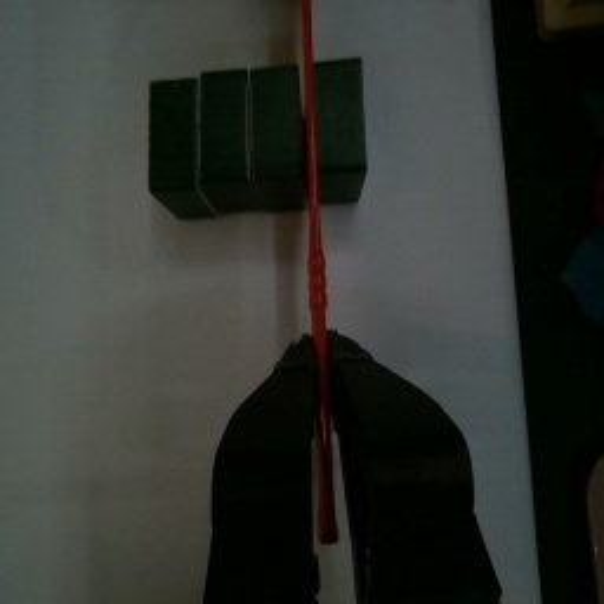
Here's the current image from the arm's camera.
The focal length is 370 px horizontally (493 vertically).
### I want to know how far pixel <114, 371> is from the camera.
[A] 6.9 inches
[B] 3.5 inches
A

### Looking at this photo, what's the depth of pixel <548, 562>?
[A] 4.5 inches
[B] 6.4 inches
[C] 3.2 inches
B

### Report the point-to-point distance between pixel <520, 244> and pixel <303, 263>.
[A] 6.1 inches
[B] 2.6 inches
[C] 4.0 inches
C

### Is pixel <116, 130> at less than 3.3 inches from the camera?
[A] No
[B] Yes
A

